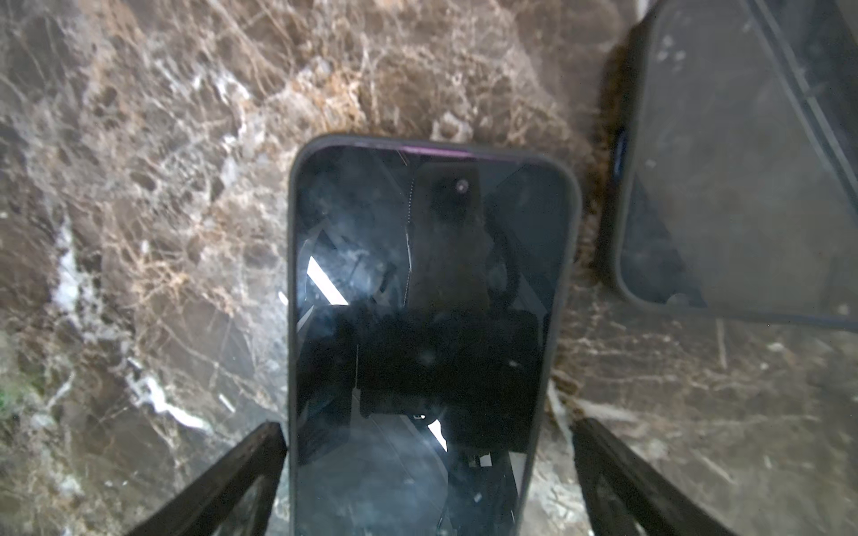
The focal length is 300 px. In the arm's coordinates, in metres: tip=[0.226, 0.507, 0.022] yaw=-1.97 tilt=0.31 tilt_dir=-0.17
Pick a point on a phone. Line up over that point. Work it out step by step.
Phone: pixel (427, 352)
Going straight down, the gripper lands at: (425, 437)
Gap right in the picture ≈ 0.001 m
Gap up in the picture ≈ 0.029 m
Picture right, in the arm's axes = (cos(yaw), sin(yaw)) = (cos(-1.97), sin(-1.97)) = (-0.389, -0.921)
Picture up, in the arm's axes = (-sin(yaw), cos(yaw)) = (0.921, -0.389)
Move = gap right · picture right + gap up · picture up = 0.001 · (-0.389, -0.921) + 0.029 · (0.921, -0.389) = (0.026, -0.012) m
Target = tip + move = (0.226, 0.507) + (0.026, -0.012) = (0.252, 0.495) m
Distance to move = √(0.026² + (-0.012)²) = 0.029 m
Lined up already (within 0.02 m)? 0.029 ≥ 0.02, so no
